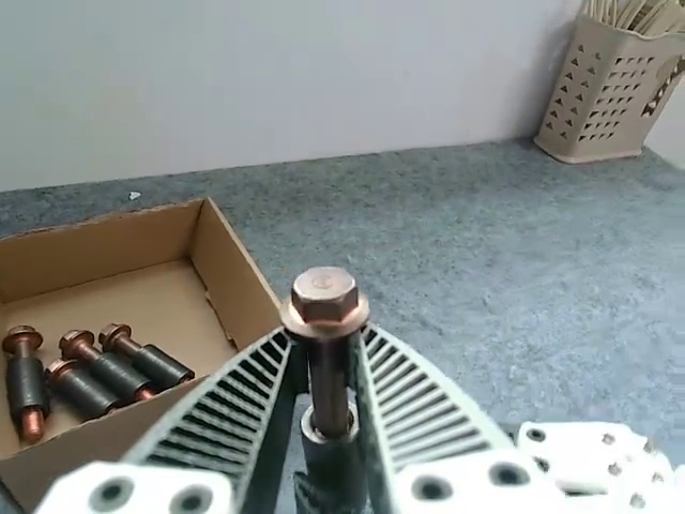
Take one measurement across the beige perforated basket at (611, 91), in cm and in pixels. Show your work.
Actual span ≈ 14.9 cm
Edges: (589, 160), (635, 33)
Span in the image = √((635 − 589)² + (160 − 33)²) = 135 px
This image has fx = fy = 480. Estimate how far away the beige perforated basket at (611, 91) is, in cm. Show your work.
Distance from the camera = focal length × actual span / span in the image = 480 × 14.9 / 135 = 53.0 cm
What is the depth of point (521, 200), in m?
0.52
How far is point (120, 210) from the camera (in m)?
0.41
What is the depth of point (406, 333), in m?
0.35
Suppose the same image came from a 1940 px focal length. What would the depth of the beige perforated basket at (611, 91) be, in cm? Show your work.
Distance from the camera = focal length × actual span / span in the image = 1940 × 14.9 / 135 = 214.1 cm
